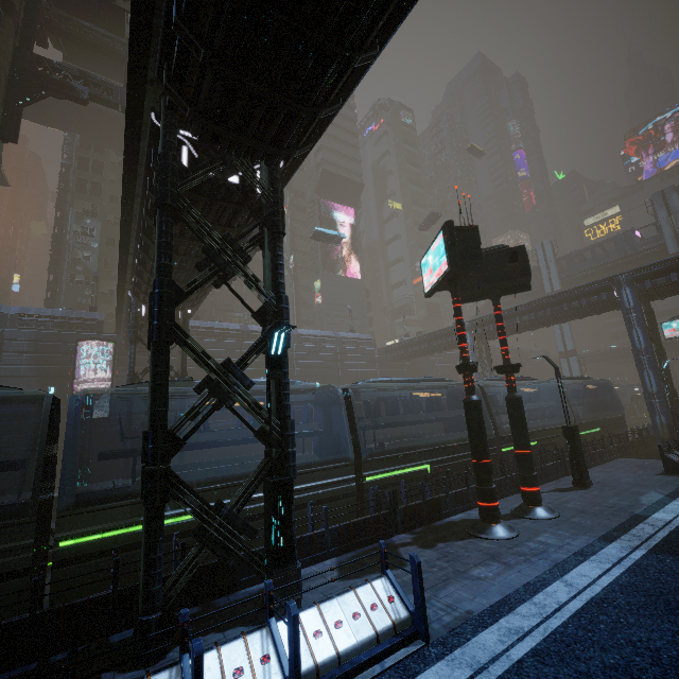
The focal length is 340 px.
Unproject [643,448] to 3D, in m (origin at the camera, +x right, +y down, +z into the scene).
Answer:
(19.82, 7.09, 22.14)

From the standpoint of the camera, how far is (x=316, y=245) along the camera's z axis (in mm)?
58562

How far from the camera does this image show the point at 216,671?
175 inches

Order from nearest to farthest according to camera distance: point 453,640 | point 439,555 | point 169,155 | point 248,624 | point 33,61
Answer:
point 453,640
point 248,624
point 169,155
point 439,555
point 33,61

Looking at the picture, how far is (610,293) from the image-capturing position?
83.1 feet

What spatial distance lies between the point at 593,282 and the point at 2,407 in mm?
45210

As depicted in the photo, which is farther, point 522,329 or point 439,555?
point 522,329

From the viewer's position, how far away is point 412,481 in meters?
13.0

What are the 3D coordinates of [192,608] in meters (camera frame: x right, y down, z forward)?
(-3.08, 5.64, 7.12)

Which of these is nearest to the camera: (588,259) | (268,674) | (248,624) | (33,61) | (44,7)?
(268,674)

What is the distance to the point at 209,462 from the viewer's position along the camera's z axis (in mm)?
11508

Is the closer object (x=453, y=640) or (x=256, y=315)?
(x=453, y=640)

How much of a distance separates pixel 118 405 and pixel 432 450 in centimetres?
2668

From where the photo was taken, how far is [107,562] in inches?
303

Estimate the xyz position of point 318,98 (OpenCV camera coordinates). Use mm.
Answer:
(-438, -5104, 7180)

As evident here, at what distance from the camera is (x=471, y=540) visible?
9547 mm

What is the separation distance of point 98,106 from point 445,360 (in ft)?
177

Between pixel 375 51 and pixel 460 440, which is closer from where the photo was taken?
pixel 375 51

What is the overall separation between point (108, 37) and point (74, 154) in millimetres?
22754

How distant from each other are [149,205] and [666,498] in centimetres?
2043

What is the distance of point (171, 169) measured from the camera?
746cm

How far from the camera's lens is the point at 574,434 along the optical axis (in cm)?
1432

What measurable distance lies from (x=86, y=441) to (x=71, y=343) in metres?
8.09
